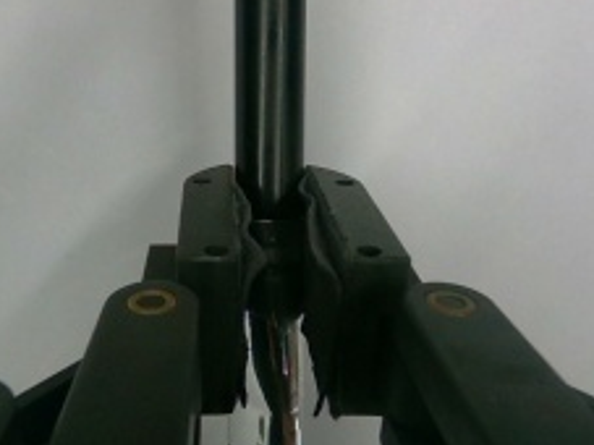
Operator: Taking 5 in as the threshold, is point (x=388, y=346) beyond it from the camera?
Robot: no
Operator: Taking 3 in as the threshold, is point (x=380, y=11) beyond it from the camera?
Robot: yes
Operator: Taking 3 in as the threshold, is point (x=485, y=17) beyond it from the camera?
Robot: yes
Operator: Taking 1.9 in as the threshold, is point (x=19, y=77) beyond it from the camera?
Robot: yes
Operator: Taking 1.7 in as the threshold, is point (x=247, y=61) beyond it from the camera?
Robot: yes
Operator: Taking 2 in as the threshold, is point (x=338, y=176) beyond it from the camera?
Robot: yes
